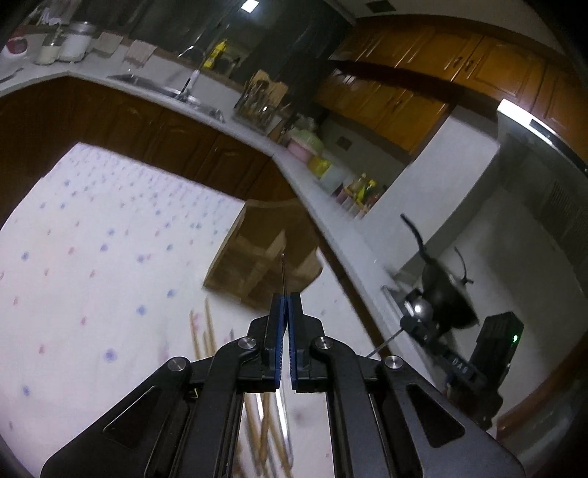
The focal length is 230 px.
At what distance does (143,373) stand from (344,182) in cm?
156.7

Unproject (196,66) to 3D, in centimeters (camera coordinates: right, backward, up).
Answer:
(-61.7, -117.3, 125.2)

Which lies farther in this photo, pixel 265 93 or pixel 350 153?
pixel 350 153

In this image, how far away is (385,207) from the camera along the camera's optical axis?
3.240 feet

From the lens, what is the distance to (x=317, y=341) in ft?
0.26

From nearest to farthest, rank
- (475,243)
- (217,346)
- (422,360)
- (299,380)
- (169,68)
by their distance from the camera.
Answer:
1. (299,380)
2. (217,346)
3. (422,360)
4. (475,243)
5. (169,68)

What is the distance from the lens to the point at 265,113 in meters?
1.44

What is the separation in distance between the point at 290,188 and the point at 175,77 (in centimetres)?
124.2

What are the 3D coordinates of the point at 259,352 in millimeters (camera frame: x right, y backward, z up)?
(-9, -77, -41)

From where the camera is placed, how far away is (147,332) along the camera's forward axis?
234mm

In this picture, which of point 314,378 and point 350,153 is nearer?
point 314,378

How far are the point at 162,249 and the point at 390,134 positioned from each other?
3.754ft

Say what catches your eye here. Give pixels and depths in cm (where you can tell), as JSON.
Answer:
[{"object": "wooden utensil holder", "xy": [265, 257], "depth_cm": 31.9}, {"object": "white counter", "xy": [331, 206]}, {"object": "thin metal utensil", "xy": [283, 274]}]

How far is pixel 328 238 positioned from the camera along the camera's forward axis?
2.567 ft

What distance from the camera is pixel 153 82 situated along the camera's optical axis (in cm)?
110.9

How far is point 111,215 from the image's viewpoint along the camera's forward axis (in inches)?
12.47

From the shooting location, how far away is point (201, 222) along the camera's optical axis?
0.47 metres

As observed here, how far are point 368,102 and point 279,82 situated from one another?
706mm
